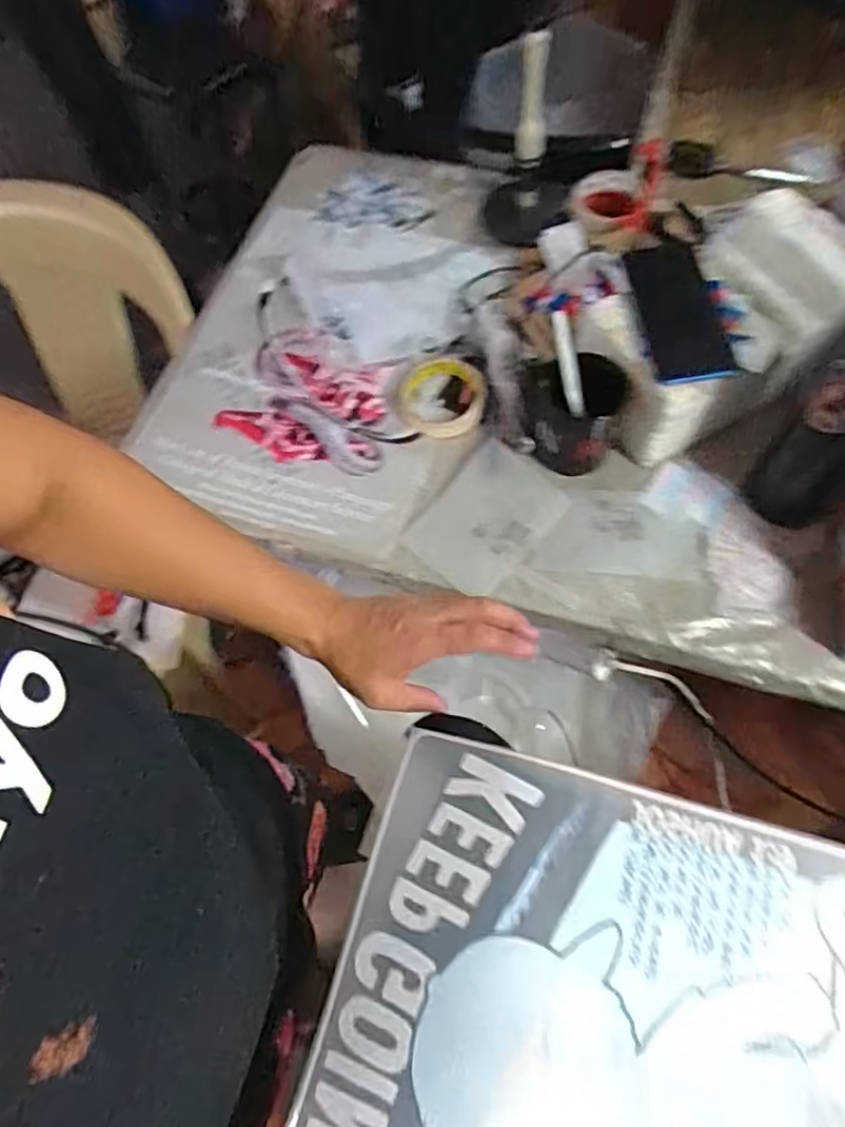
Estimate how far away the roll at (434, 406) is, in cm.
71.1
